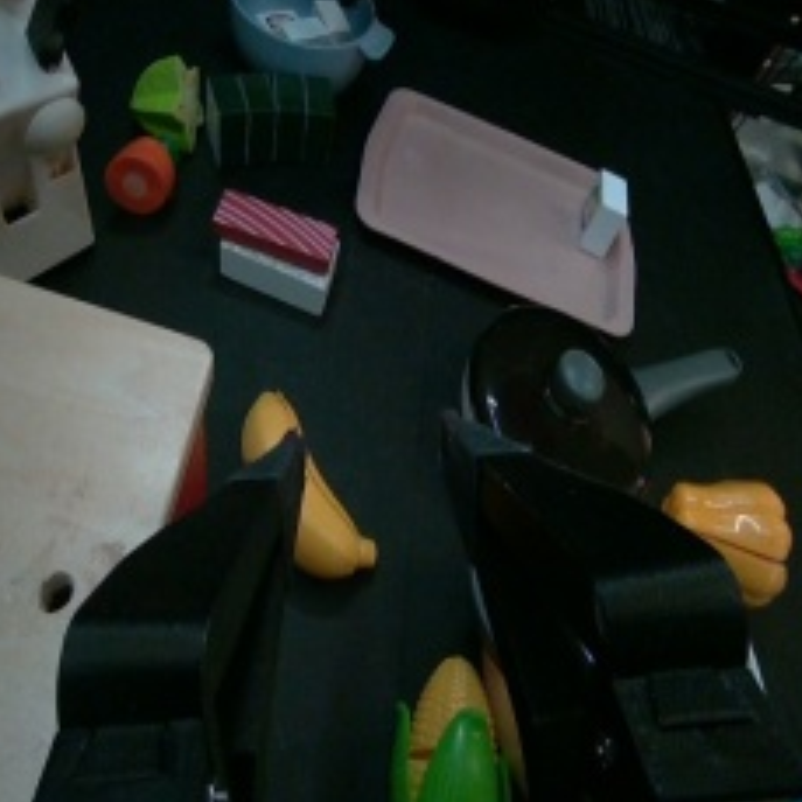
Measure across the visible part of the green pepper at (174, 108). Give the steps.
Real size: about 4.9 cm
Edges: (131, 108), (201, 108)
Size in the image = 201 - 131 = 70 px
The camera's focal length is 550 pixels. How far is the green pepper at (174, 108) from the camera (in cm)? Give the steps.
Depth = focal length * real size / size in the image = 550 * 4.9 / 70 = 38.5 cm
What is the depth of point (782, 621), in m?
0.325
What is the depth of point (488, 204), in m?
0.445
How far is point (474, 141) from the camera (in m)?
0.477
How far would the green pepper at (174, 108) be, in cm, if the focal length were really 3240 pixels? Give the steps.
Depth = focal length * real size / size in the image = 3240 * 4.9 / 70 = 226.8 cm
